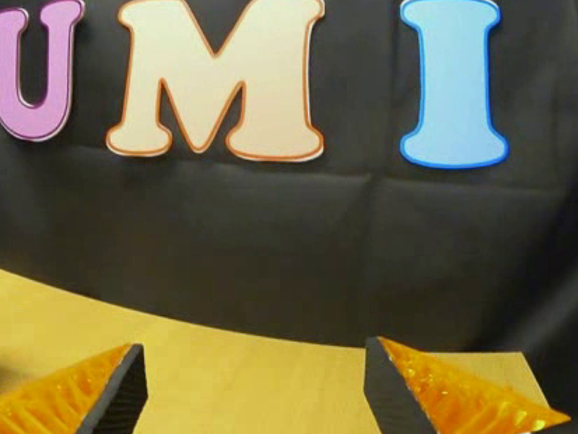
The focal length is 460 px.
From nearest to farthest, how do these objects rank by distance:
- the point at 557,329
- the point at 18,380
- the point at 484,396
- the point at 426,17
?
the point at 484,396
the point at 18,380
the point at 426,17
the point at 557,329

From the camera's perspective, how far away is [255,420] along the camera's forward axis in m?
0.53

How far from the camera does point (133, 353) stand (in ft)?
0.48

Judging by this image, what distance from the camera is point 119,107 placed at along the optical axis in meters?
0.71

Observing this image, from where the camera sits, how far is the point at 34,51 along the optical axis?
721 millimetres

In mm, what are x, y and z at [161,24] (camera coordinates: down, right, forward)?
(-370, -219, 676)

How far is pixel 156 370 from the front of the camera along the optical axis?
0.61 metres

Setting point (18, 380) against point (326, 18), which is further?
point (326, 18)

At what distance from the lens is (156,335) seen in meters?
0.71

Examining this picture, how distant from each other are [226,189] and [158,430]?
429mm

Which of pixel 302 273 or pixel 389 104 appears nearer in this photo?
pixel 389 104

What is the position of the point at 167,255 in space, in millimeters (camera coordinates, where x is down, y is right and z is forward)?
(80, -209, 756)

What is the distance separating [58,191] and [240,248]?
373 mm

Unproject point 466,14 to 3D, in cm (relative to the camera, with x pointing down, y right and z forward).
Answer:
(-35.1, 29.2, 60.2)

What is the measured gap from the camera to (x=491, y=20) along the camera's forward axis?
59.7 cm

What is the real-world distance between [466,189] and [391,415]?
1.927ft

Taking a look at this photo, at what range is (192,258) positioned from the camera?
74.9 cm

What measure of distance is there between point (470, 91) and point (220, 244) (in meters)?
0.49

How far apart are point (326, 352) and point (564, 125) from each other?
566 mm

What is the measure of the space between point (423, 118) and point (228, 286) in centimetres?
44.3

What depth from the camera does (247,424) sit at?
515mm

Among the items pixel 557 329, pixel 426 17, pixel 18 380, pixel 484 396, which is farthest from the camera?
pixel 557 329

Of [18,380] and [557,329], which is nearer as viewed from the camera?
[18,380]
